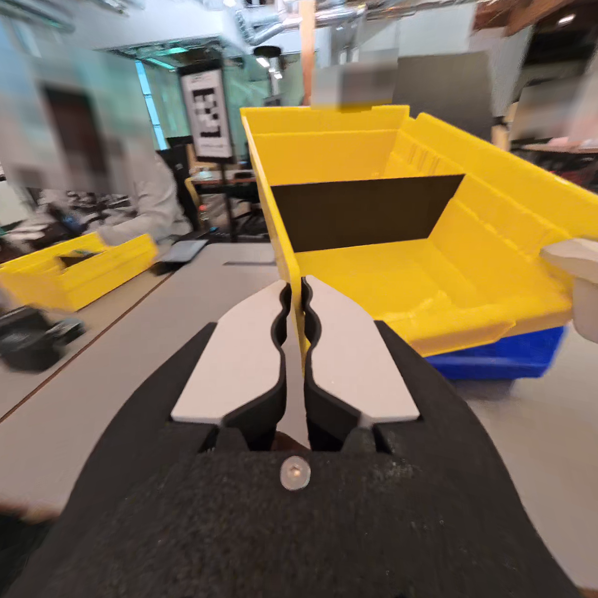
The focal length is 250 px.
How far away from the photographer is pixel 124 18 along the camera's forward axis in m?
4.056

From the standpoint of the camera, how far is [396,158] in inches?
13.01

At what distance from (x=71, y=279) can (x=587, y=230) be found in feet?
2.665

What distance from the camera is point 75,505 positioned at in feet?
0.157

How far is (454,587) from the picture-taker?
3.7 centimetres

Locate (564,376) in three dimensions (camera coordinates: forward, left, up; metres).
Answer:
(0.364, -0.385, -0.113)

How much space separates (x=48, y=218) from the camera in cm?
78.1

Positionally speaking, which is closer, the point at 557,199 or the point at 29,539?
the point at 557,199

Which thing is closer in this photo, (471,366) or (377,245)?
(377,245)

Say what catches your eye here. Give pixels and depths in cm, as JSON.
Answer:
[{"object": "empty yellow bin", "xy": [404, 291], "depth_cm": 23.6}]

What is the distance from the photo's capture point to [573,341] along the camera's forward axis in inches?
16.49

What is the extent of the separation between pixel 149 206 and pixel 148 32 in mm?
5404

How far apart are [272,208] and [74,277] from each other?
649mm

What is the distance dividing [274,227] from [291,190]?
0.083 metres

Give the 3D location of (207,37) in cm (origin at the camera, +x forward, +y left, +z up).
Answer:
(409.5, 149.2, 426.2)

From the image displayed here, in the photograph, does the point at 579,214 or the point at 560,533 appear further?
the point at 560,533

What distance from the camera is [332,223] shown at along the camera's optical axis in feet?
0.804

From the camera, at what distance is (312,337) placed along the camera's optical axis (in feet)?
0.339
